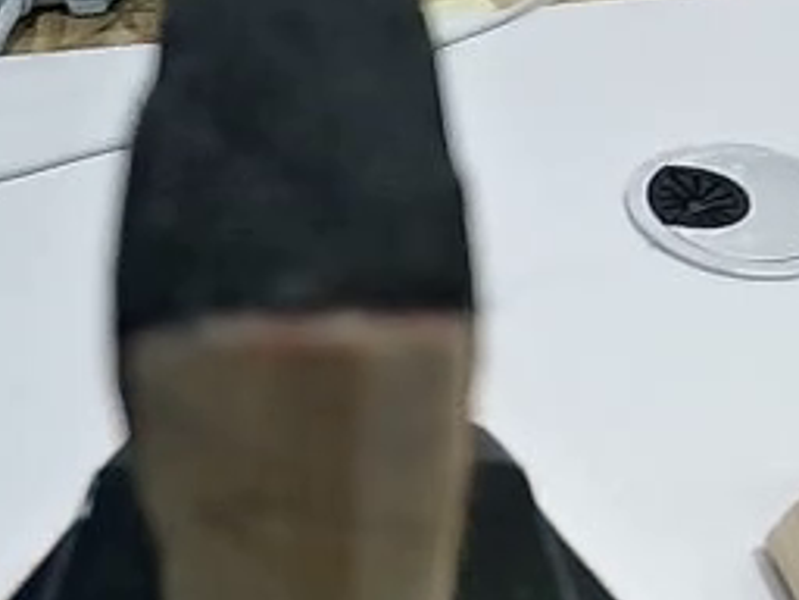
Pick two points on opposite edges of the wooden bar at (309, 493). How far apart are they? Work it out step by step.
Real span: about 1.6 cm
Edge pixels: (135, 493), (466, 493)
Span in the image = 466 - 135 = 331 px
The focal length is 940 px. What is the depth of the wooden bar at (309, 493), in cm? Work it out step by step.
Depth = focal length * real span / span in the image = 940 * 1.6 / 331 = 4.5 cm
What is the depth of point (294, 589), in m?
0.050
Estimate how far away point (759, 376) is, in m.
0.213
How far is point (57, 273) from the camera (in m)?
0.251
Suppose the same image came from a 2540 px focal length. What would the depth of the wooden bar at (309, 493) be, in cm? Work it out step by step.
Depth = focal length * real span / span in the image = 2540 * 1.6 / 331 = 12.3 cm
